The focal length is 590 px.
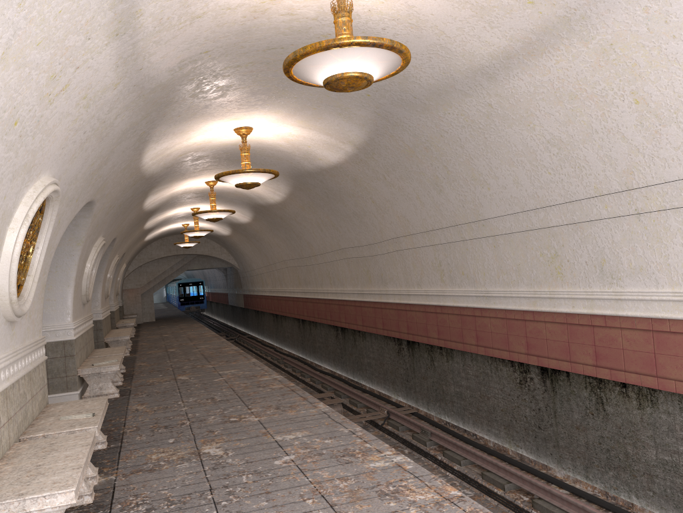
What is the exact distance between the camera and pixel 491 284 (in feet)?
26.6

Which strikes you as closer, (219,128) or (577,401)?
(577,401)

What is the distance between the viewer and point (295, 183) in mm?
12561

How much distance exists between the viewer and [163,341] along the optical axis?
17931 millimetres

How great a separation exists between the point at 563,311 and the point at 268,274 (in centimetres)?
1660

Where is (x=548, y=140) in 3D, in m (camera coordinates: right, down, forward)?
(2.11, -1.18, 6.03)

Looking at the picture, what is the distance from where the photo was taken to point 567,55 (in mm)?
5026

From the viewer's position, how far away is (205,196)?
16.2 m

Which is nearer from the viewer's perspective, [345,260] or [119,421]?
[119,421]

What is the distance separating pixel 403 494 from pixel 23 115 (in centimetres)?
359

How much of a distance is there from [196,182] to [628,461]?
10540 mm

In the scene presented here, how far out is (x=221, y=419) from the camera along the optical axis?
7112mm

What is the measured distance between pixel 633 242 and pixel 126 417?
634cm

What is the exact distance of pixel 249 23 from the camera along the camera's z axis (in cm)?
532

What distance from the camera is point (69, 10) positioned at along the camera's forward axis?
321 centimetres

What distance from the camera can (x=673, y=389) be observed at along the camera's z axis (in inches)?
213

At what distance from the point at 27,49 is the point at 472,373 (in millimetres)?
7483

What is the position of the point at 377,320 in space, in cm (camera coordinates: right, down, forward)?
(75, 132, 1227)

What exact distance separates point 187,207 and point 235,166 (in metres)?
6.26

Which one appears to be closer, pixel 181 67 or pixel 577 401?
pixel 181 67

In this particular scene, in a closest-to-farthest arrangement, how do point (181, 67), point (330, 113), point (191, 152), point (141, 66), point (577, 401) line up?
point (141, 66) → point (181, 67) → point (577, 401) → point (330, 113) → point (191, 152)

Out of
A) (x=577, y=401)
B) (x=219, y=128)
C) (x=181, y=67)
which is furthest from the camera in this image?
(x=219, y=128)

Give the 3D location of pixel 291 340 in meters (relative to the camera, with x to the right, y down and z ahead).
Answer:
(-1.71, 2.87, 20.30)
